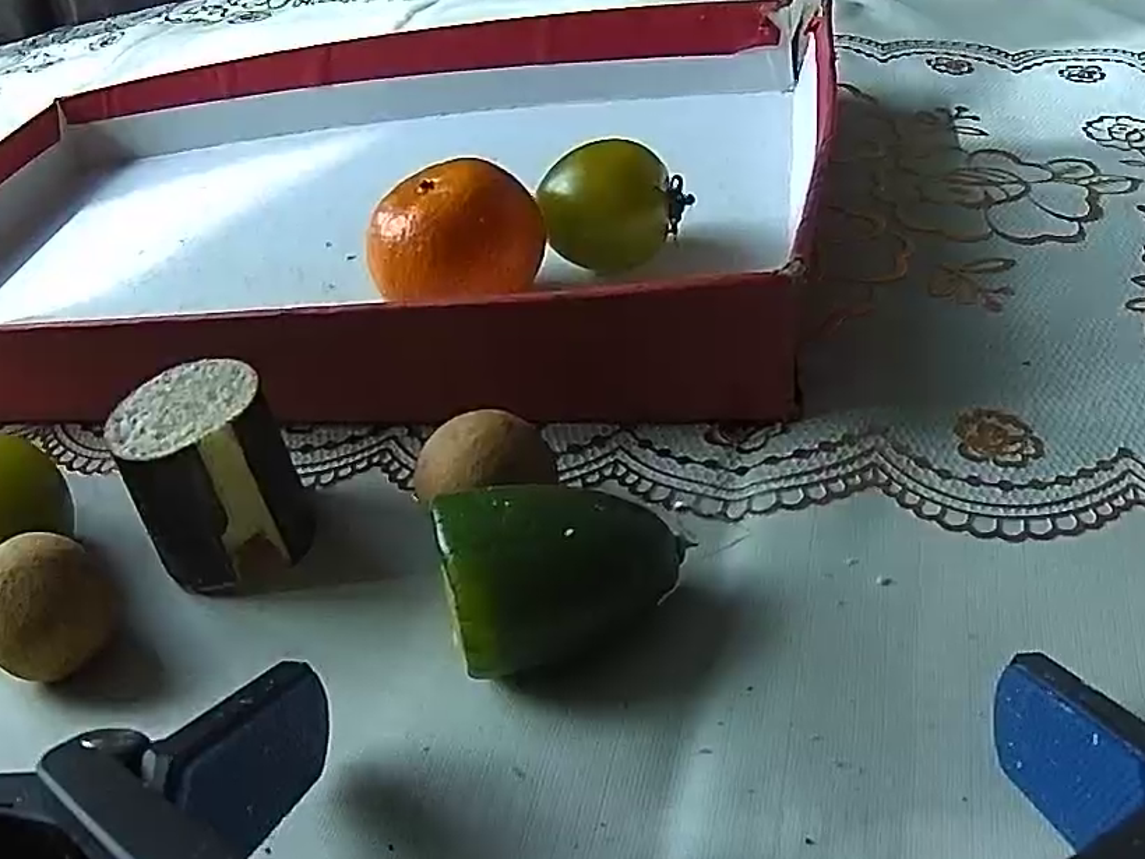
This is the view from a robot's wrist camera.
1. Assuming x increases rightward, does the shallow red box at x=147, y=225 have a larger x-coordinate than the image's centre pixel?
no
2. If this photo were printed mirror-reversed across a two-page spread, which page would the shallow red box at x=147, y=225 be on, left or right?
right
